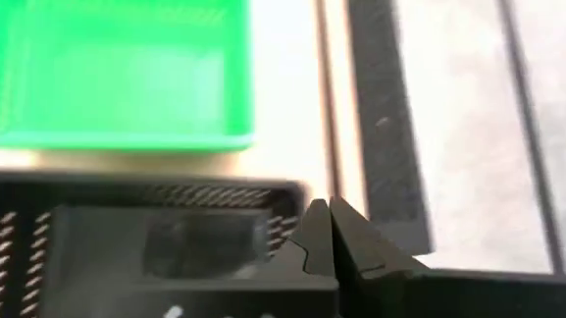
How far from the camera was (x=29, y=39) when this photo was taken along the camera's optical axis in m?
0.199

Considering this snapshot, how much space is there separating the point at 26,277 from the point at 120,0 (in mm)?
178

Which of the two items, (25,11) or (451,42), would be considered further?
(451,42)

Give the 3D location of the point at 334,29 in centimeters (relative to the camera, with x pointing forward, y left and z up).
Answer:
(29.6, -4.8, 12.1)

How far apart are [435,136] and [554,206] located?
0.668 metres

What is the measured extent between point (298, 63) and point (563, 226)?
5.610ft

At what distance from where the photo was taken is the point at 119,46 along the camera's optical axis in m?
0.214

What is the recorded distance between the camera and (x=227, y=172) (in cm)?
22.6

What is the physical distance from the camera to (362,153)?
1.958 feet

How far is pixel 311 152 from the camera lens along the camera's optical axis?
247 mm

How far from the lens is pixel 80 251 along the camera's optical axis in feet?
0.646

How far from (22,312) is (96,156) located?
0.094m

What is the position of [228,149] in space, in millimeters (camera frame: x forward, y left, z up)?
(161, 27, 5)

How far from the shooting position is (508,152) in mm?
1375

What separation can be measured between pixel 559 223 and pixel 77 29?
183.0 centimetres

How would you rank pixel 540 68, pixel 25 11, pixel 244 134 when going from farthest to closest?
pixel 540 68 > pixel 25 11 > pixel 244 134

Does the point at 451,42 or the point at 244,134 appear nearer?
the point at 244,134

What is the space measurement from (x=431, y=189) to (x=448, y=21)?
2.590 ft

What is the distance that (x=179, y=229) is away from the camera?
0.685 ft

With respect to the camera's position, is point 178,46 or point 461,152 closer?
point 178,46

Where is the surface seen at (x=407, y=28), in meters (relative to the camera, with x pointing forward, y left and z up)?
(1.356, -0.539, 0.562)

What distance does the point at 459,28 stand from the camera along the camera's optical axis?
4.696 feet

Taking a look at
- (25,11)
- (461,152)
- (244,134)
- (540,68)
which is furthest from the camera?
(540,68)
